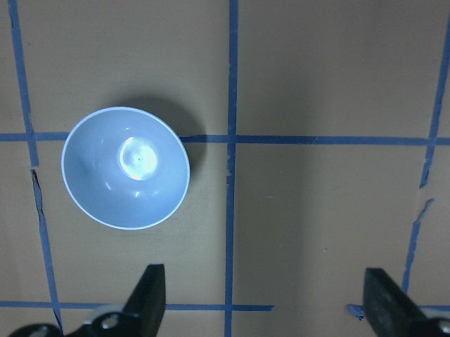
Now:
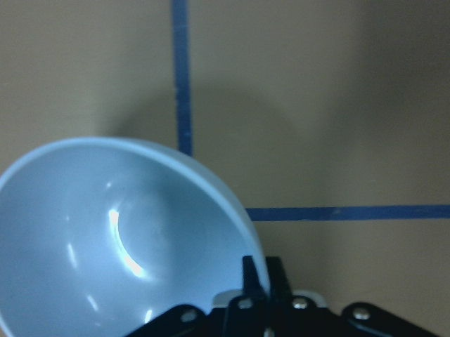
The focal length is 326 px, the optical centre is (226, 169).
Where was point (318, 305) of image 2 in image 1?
on the gripper
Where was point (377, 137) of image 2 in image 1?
[339, 96]
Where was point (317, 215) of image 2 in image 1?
[305, 141]
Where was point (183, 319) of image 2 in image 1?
on the gripper
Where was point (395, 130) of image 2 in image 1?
[348, 93]
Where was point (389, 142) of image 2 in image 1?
[345, 99]
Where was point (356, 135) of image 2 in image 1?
[328, 94]
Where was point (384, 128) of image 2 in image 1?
[343, 91]
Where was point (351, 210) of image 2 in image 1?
[324, 138]
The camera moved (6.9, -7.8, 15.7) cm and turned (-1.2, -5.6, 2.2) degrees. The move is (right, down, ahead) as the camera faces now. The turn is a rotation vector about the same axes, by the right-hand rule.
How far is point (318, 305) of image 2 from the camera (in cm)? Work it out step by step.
Same point in image 1: it moves with the camera, so can't triangulate
Depth ≈ 12.0 cm
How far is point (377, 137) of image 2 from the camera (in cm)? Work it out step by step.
Same point in image 1: (339, 96)
Lens distortion: small
Corrected for the turn = (339, 96) rotated by (1.2, 5.6, -2.2) degrees = (374, 81)
Disparity in y = 81 − 137 = -56 px
Pixels from centre = 81 − 169 = -88 px
Depth = (focal length × move down − pixels from centre × move ahead) ÷ disparity = (326 × (-7.8) − (-88) × 15.7) ÷ (-56) = (-2542.8 − (-1381.6)) ÷ (-56) = -1161.2 ÷ (-56) = 20.7 cm
